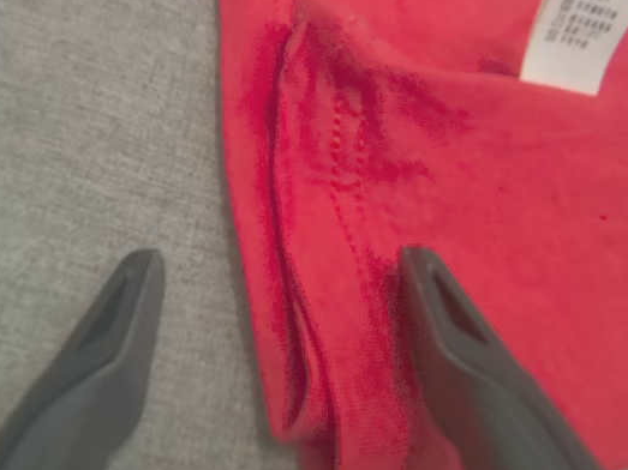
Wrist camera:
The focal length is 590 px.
range to the spot at pixel (618, 222) (metres): 0.132
farther item, the spot at pixel (520, 248) vs the spot at pixel (81, 343): spot at pixel (520, 248)
the spot at pixel (81, 343) ↔ the spot at pixel (614, 122) distance (metres): 0.126
extra camera distance the spot at pixel (614, 122) compared to the spot at pixel (97, 257) (metres): 0.044
the spot at pixel (600, 197) z distance from camera (metres): 0.132
the spot at pixel (252, 209) z-depth (metres): 0.108
